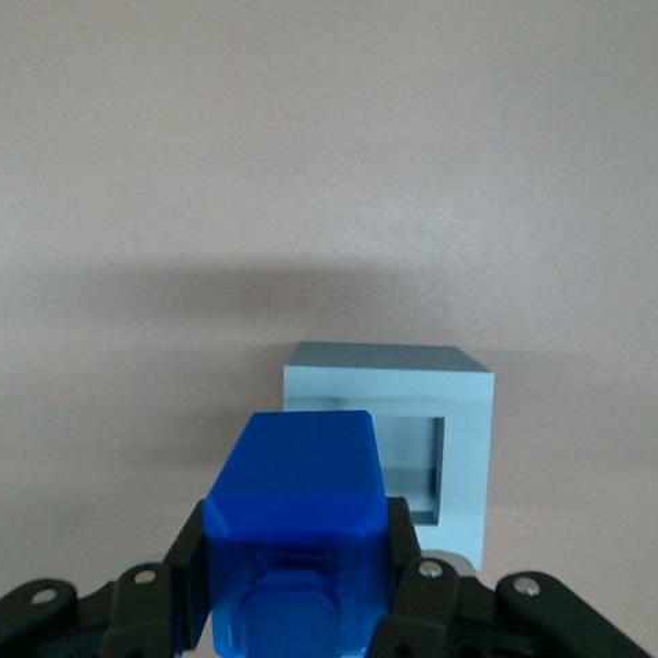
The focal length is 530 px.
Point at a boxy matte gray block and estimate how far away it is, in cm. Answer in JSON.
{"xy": [429, 396], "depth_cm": 22.7}
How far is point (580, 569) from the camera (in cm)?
31.3
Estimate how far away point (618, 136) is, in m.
0.292
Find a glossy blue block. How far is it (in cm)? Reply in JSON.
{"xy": [295, 510], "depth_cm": 12.6}
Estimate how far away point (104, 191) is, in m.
0.297
